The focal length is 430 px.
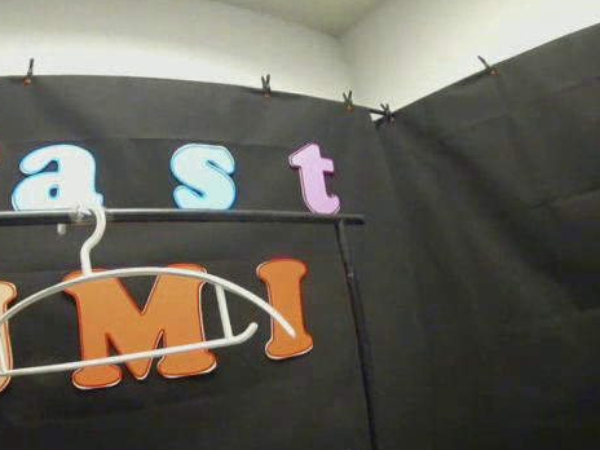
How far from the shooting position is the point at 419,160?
5.355 feet

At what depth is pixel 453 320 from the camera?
1.428 meters

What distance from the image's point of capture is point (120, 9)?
178.1 cm

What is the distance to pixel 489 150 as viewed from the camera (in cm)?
138.0

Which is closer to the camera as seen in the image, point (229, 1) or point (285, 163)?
point (285, 163)

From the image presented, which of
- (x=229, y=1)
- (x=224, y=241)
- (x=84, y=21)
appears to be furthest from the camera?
(x=229, y=1)

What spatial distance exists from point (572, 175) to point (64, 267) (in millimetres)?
1521

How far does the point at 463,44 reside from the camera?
1.770 meters

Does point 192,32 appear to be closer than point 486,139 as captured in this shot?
No

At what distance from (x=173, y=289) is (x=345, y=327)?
577 millimetres

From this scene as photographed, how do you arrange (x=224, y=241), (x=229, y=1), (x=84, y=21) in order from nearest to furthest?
(x=224, y=241) → (x=84, y=21) → (x=229, y=1)

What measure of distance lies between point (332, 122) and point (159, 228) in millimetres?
841

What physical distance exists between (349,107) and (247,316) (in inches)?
41.48

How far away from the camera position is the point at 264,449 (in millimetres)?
960

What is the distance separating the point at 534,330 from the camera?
3.863 feet

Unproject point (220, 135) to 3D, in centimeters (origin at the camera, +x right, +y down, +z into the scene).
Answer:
(-24.2, -32.9, 127.3)

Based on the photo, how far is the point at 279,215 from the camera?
604mm

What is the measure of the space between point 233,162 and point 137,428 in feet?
2.971

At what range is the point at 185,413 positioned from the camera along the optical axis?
897 millimetres

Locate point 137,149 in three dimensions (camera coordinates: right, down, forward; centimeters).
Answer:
(-45.2, -25.8, 110.2)

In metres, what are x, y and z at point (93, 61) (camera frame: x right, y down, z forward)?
(-0.916, -0.919, 1.641)

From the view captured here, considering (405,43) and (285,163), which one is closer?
(285,163)

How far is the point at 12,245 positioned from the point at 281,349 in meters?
0.799
